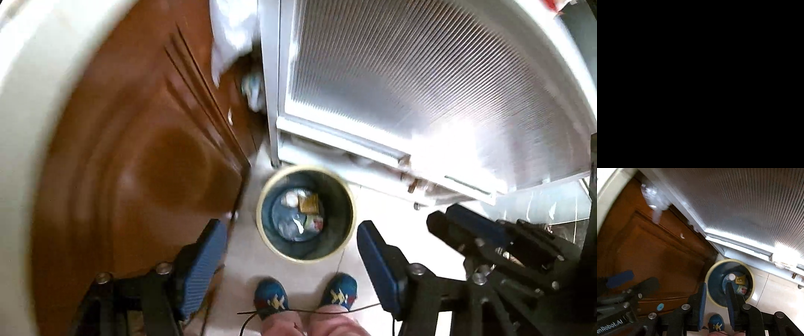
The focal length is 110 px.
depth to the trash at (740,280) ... 61.6 cm
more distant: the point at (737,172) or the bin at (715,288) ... the bin at (715,288)
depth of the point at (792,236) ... 15.6 cm
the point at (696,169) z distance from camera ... 11.9 cm
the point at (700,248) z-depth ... 53.1 cm
